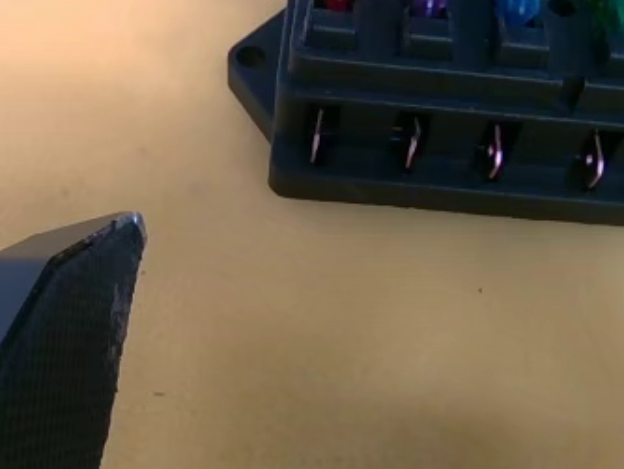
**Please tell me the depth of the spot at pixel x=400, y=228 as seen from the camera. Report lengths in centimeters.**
14.4 centimeters.

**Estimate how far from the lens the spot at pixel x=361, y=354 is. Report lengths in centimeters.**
12.8 centimeters.

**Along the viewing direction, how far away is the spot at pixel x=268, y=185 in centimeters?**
14.7 centimeters.

